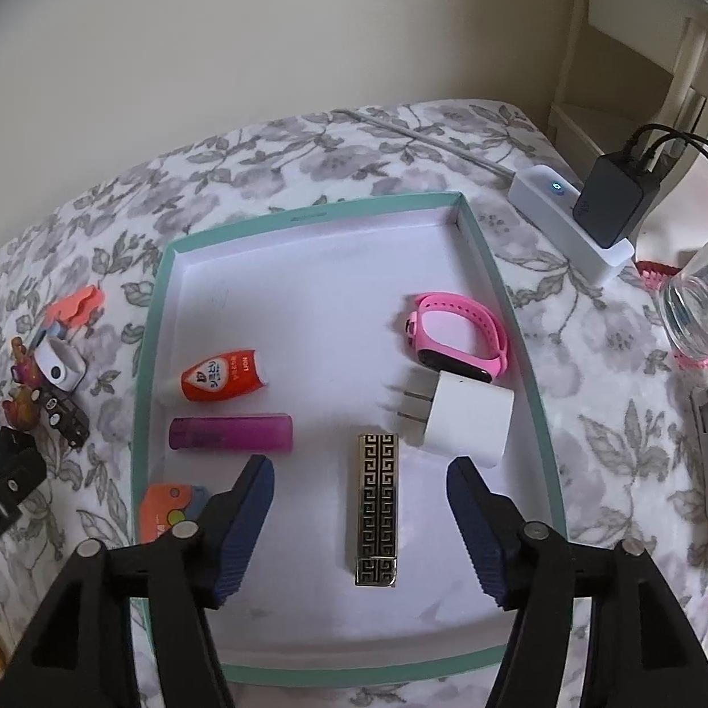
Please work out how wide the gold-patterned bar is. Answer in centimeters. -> Roughly 2.0 cm
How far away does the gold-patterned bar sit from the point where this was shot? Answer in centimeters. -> Roughly 16.3 cm
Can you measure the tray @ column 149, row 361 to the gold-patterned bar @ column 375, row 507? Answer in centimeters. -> Roughly 16.7 cm
